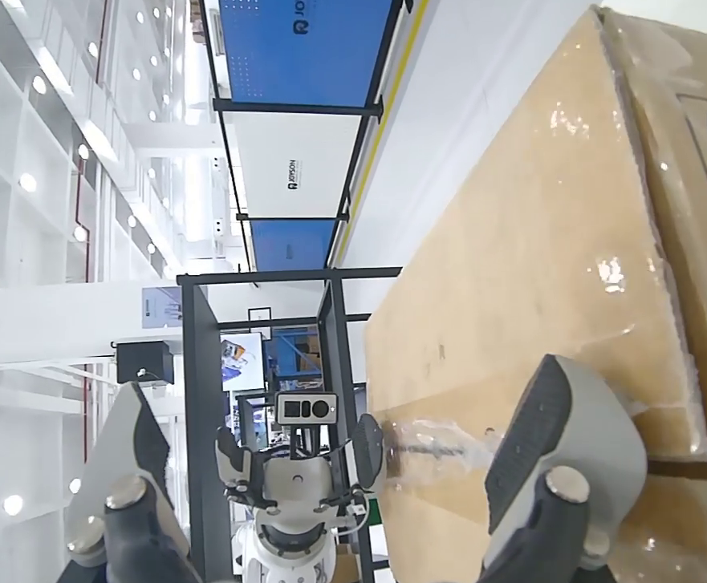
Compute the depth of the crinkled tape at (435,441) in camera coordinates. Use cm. 21.4 centimeters.
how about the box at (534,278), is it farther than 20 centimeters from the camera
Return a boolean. False
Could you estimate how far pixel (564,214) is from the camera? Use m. 0.116 meters.
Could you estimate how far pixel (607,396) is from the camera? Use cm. 8.3 centimeters.
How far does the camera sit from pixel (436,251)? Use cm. 21.3 centimeters.
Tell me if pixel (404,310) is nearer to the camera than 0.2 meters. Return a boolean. False
